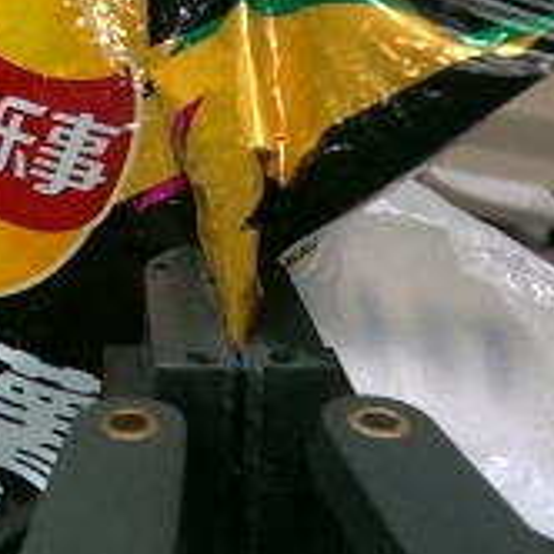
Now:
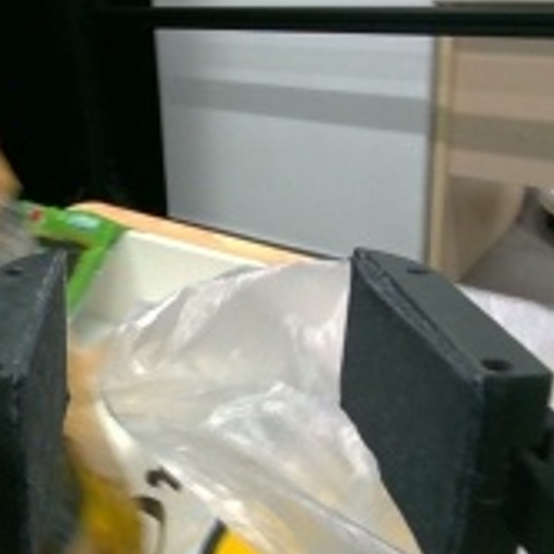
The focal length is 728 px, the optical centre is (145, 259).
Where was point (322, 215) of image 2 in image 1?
hidden
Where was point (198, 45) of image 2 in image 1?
hidden
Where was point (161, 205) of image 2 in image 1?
hidden
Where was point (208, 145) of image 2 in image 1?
hidden
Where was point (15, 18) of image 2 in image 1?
out of view
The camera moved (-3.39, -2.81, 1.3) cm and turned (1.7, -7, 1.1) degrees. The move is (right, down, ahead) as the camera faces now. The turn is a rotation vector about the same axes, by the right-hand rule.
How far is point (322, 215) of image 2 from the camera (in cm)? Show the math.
Match in image 1: hidden, so can't triangulate
Depth by eye: about 173.3 cm
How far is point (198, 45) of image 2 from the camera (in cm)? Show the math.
Match in image 1: hidden, so can't triangulate
Depth by eye: about 176.5 cm
